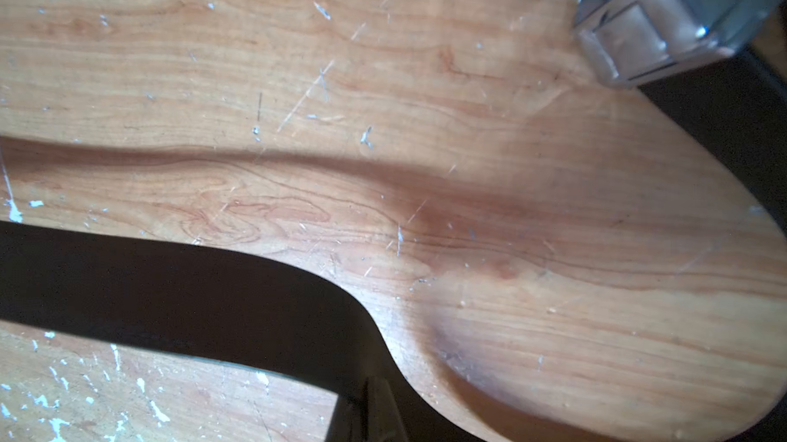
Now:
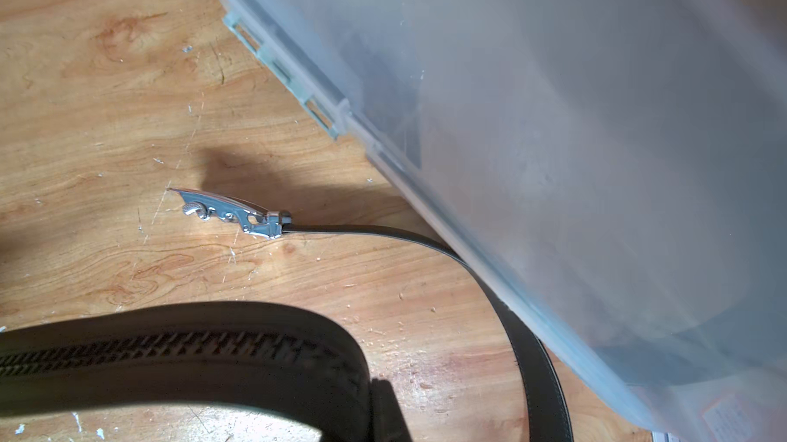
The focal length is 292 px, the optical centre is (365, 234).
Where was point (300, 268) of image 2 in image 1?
[510, 310]
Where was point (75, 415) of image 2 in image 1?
[114, 350]
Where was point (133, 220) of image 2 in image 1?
[248, 113]
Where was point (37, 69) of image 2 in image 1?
out of view
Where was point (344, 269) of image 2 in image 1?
[591, 347]
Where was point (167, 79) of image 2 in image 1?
out of view
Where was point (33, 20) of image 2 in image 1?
out of view
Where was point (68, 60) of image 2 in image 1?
out of view
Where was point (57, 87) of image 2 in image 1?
out of view
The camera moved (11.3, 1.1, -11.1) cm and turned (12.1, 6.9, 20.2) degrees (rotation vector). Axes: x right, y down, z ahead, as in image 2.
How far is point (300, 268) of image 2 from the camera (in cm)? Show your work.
In image 1: (510, 310)
Lens distortion: small
With the camera's turn undone = (510, 310) rotated by (-12.1, -6.9, -20.2) degrees = (504, 322)
Parallax in x = 504 - 300 = 204 px
Pixels from centre = 504 - 365 = 139 px
Depth = (focal length * move right - pixels from centre * move ahead) / parallax = (292 * 11.3 - 139 * (-11.1)) / 204 = (3299.6 - (-1542.9)) / 204 = 4842.5 / 204 = 23.7 cm
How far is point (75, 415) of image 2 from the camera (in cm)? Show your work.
In image 1: (114, 350)
Lens distortion: small, but non-square pixels can throw off triangulation
Depth ≈ 25.5 cm
